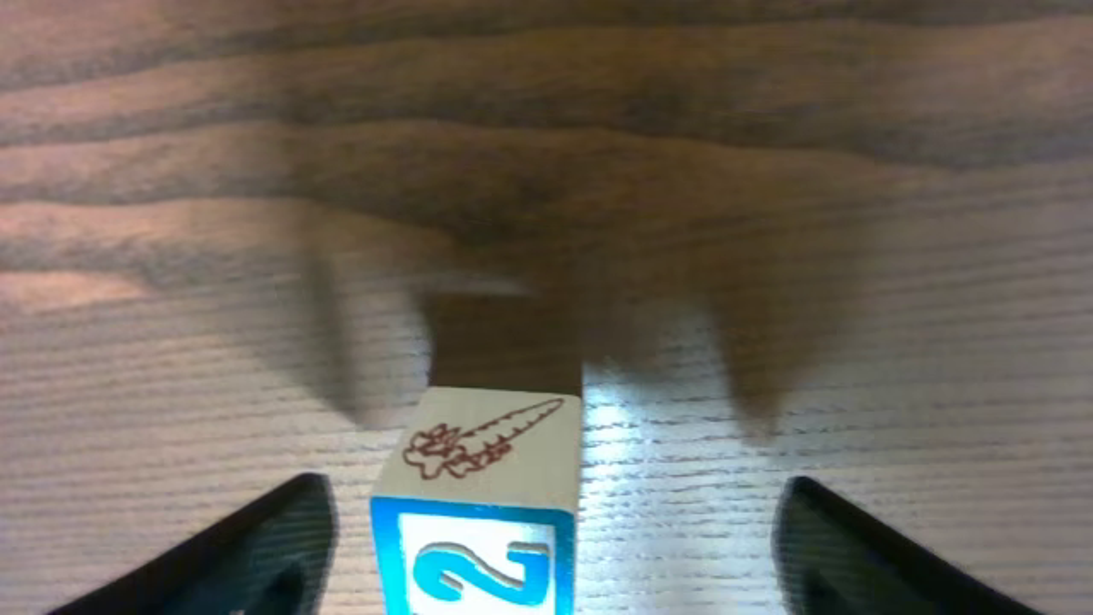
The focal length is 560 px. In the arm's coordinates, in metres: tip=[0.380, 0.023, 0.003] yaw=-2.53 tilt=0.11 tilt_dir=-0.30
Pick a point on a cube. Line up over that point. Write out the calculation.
Cube: at (475, 492)
Where the gripper would land: (546, 504)
Gap right in the picture: about -0.009 m
Gap up in the picture: about 0.014 m
Picture right, in the arm's axes = (cos(yaw), sin(yaw)) = (cos(-2.53), sin(-2.53)) = (-0.819, -0.574)
Picture up, in the arm's axes = (-sin(yaw), cos(yaw)) = (0.574, -0.819)
Move = gap right * picture right + gap up * picture up = -0.009 * (-0.819, -0.574) + 0.014 * (0.574, -0.819) = (0.015, -0.006) m
Target = tip + move = (0.380, 0.023) + (0.015, -0.006) = (0.395, 0.017) m
Distance to move = sqrt(0.015^2 + (-0.006)^2) = 0.016 m
Lined up before the move (within 0.02 m)? 0.016 < 0.02, so yes
